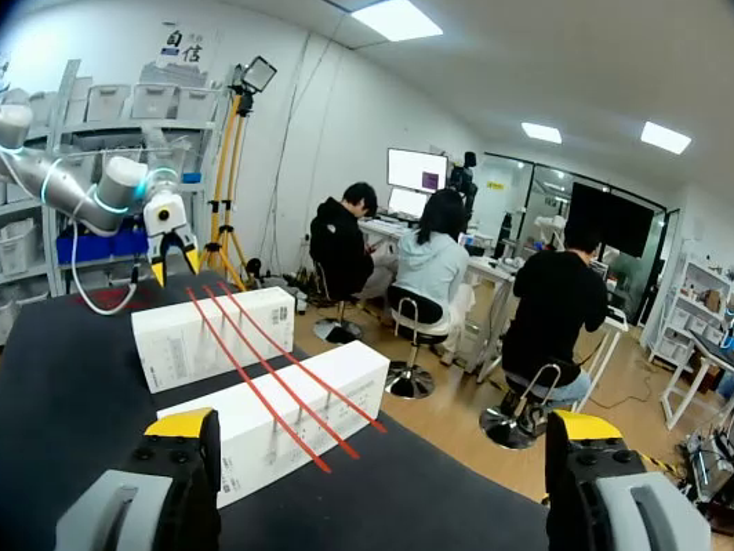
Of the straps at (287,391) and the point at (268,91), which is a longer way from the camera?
The point at (268,91).
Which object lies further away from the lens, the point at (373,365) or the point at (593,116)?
The point at (593,116).
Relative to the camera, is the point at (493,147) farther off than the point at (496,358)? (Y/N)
Y.
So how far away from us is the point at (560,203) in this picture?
4.53 m.
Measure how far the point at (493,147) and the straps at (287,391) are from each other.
6.36 m.
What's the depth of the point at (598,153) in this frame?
3.31 m.
